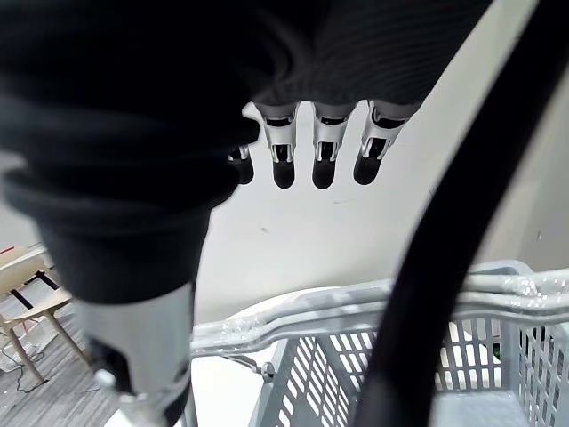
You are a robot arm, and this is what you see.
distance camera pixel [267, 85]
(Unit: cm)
6.1 centimetres

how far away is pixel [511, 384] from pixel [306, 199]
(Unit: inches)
16.4 inches

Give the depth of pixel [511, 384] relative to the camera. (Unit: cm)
31.4 centimetres

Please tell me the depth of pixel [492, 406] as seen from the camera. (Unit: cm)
32.4 centimetres

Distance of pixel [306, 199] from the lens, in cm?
57.2 centimetres

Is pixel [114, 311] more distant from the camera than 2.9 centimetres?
Yep

